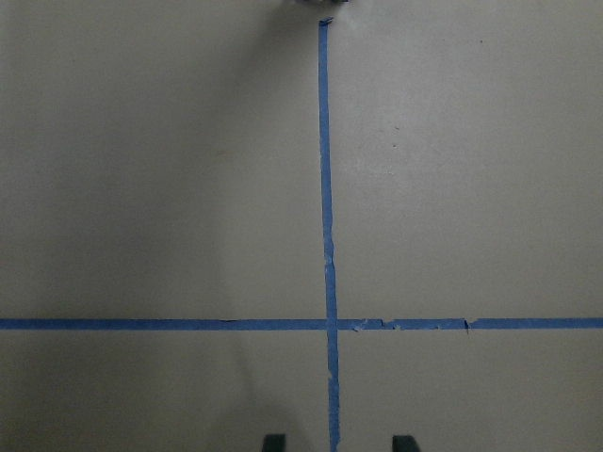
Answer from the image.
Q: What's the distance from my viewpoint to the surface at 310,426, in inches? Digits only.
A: 15.0
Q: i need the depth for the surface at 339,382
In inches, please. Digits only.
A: 15.5
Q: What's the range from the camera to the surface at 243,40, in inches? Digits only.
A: 19.7
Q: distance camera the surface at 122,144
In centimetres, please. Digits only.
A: 45.7
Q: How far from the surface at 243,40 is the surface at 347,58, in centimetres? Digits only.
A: 12.1
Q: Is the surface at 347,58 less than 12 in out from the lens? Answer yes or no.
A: no
